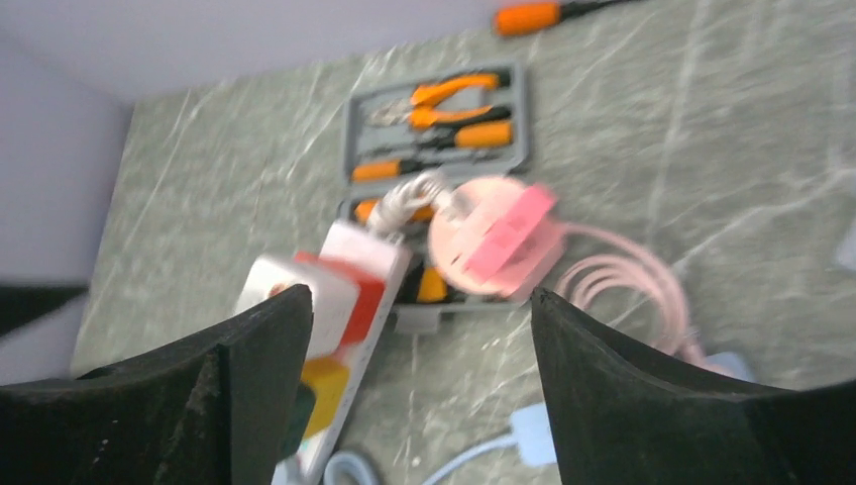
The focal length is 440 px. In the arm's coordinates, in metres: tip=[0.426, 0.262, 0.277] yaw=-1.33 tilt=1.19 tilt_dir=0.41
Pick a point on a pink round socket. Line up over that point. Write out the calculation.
Pink round socket: at (498, 189)
Where the gripper would land: (544, 342)
Error right in the picture ~ -0.019 m
Error up in the picture ~ 0.120 m
Picture right, in the arm's axes = (cos(yaw), sin(yaw)) = (cos(-1.33), sin(-1.33)) = (0.238, -0.971)
Picture up, in the arm's axes = (-sin(yaw), cos(yaw)) = (0.971, 0.238)
Move = error right * picture right + error up * picture up = -0.019 * (0.238, -0.971) + 0.120 * (0.971, 0.238) = (0.112, 0.047) m
Goal = tip + move = (0.426, 0.262) + (0.112, 0.047) = (0.538, 0.309) m
Length of the move = sqrt(0.112**2 + 0.047**2) = 0.121 m
Lined up to begin with (within 0.02 m)? 0.121 >= 0.02, so no
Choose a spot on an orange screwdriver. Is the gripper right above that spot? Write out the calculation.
Orange screwdriver: at (509, 24)
Where the gripper would land: (544, 342)
Error right in the picture ~ -0.010 m
Error up in the picture ~ 0.316 m
Picture right, in the arm's axes = (cos(yaw), sin(yaw)) = (cos(-1.33), sin(-1.33)) = (0.238, -0.971)
Picture up, in the arm's axes = (-sin(yaw), cos(yaw)) = (0.971, 0.238)
Move = error right * picture right + error up * picture up = -0.010 * (0.238, -0.971) + 0.316 * (0.971, 0.238) = (0.304, 0.085) m
Goal = tip + move = (0.426, 0.262) + (0.304, 0.085) = (0.730, 0.347) m
Length of the move = sqrt(0.304**2 + 0.085**2) = 0.316 m
Lined up (within 0.02 m)? 0.316 >= 0.02, so no
